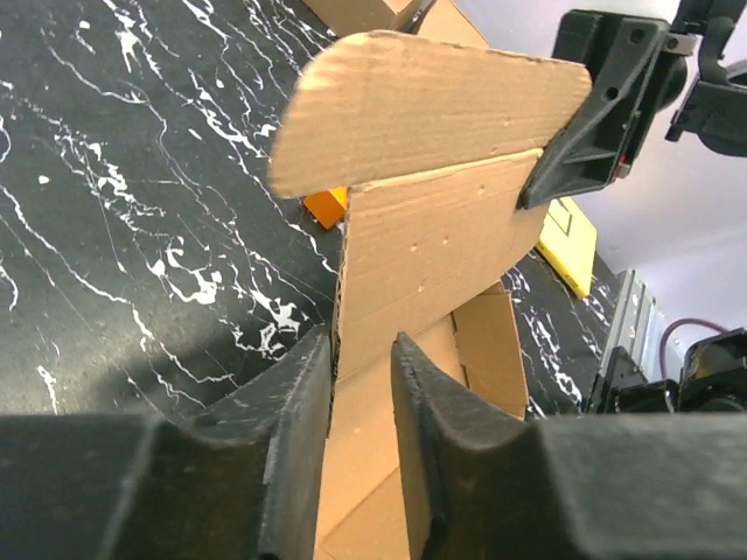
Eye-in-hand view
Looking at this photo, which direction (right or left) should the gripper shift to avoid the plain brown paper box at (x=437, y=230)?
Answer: Left.
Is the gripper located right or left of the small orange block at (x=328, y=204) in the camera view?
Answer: Right.
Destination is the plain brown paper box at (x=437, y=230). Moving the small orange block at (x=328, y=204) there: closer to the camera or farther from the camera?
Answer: Closer.
